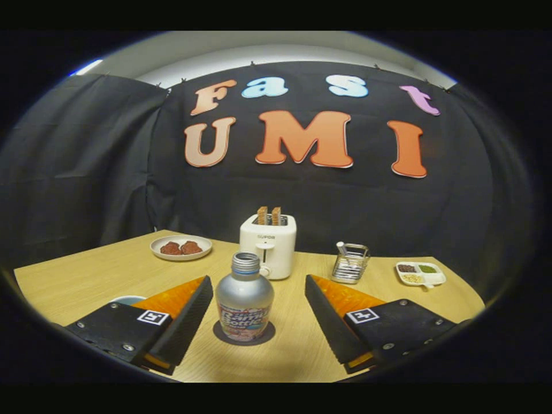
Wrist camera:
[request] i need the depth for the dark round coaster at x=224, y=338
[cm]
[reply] Roughly 23.1 centimeters from the viewpoint.
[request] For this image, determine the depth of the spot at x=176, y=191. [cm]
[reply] That's 90.1 centimeters.
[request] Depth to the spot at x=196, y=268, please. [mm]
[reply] I'd say 478 millimeters.
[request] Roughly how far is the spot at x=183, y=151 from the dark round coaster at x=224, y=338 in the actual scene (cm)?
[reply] Best guess: 95.4 centimeters.
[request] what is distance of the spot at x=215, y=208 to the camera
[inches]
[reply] 33.8 inches.
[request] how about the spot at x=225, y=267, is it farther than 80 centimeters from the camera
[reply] No
